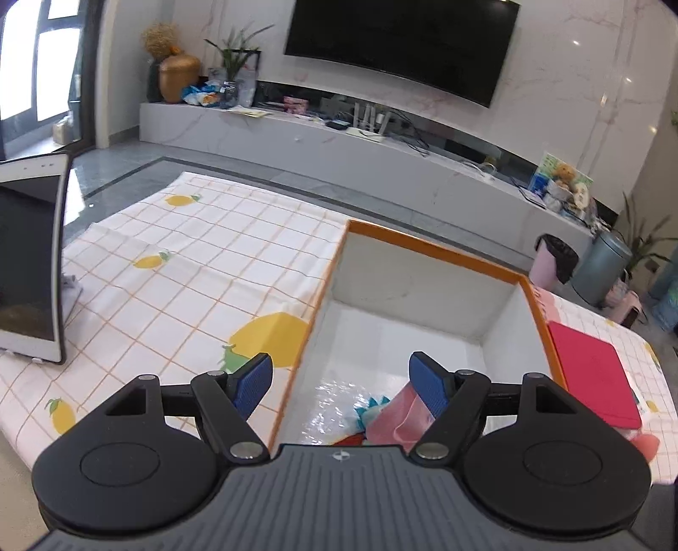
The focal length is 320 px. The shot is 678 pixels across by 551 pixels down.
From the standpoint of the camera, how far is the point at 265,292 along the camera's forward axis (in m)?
0.371

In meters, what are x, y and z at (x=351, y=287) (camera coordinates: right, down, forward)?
(0.013, 0.006, 0.363)

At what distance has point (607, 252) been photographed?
1.236m

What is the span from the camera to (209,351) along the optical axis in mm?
292

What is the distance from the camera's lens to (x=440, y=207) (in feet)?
5.250

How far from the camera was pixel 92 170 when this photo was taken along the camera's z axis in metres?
1.384

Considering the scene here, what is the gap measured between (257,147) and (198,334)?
1.630m

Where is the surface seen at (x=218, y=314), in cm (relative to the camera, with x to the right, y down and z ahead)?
(-13.3, 3.5, 32.8)

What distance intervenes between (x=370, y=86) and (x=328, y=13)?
50.9 cm

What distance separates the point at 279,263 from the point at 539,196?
176.4 centimetres

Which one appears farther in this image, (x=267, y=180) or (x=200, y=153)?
(x=200, y=153)

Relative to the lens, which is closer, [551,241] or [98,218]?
[98,218]

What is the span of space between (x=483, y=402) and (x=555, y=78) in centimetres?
197.7

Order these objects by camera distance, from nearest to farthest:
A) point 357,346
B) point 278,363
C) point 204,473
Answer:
point 204,473 < point 278,363 < point 357,346

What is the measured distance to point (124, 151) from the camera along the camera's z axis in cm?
163.5

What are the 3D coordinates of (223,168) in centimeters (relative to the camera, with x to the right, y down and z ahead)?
(-65.2, -64.2, 161.9)

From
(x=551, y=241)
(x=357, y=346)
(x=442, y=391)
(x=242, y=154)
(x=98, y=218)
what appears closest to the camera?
(x=442, y=391)

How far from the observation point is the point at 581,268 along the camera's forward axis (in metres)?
1.436

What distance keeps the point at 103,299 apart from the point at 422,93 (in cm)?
176.1

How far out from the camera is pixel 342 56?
4.595 ft

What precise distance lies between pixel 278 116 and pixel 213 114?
1.346 feet

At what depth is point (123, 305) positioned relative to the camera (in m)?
0.298

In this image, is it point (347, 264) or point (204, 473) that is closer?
point (204, 473)
